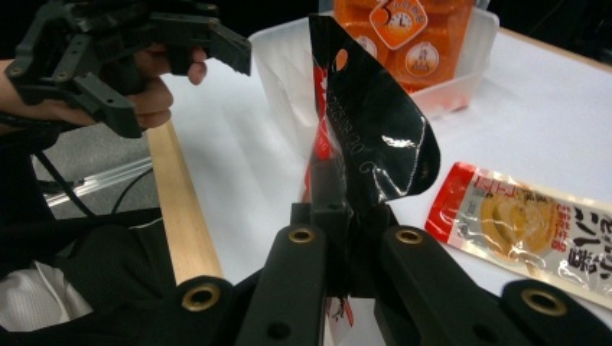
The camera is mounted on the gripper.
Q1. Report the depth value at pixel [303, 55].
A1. 382mm

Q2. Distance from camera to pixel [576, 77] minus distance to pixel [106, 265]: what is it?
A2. 70mm

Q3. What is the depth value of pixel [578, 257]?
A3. 211mm

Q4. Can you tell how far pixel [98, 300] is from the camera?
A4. 291mm

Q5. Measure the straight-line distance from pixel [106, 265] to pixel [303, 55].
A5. 317mm

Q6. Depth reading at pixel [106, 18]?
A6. 200mm

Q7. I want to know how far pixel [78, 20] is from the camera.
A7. 193mm

